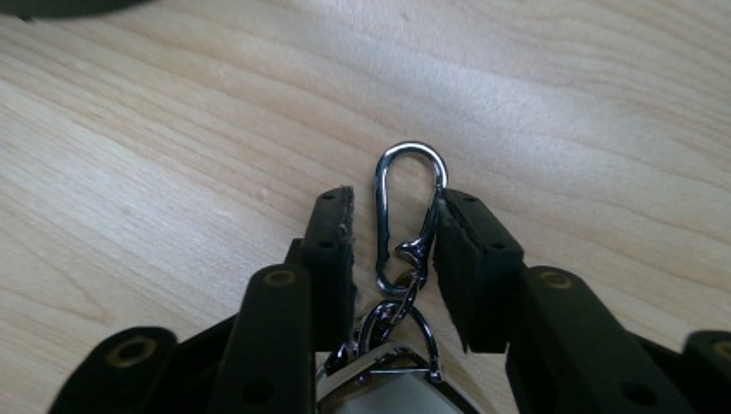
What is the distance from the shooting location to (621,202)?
11.8cm

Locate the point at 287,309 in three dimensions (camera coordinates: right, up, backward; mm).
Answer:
(-13, -17, -62)

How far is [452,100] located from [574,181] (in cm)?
4.6

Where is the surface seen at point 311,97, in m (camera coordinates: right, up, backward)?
(-0.016, 0.033, -0.112)

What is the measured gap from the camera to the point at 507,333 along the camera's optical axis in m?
0.08

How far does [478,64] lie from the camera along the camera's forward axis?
11.3 cm

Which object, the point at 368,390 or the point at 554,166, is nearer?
the point at 368,390

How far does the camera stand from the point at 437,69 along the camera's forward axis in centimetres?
11.3

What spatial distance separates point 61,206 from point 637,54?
0.18m

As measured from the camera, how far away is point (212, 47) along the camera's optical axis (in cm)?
11.0

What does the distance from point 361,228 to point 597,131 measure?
80 millimetres

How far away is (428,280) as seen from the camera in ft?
0.35

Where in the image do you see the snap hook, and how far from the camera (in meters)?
[411,207], 0.115 meters

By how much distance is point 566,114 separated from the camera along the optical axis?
115 millimetres

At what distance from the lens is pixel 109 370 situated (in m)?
0.05

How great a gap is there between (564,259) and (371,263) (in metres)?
0.06
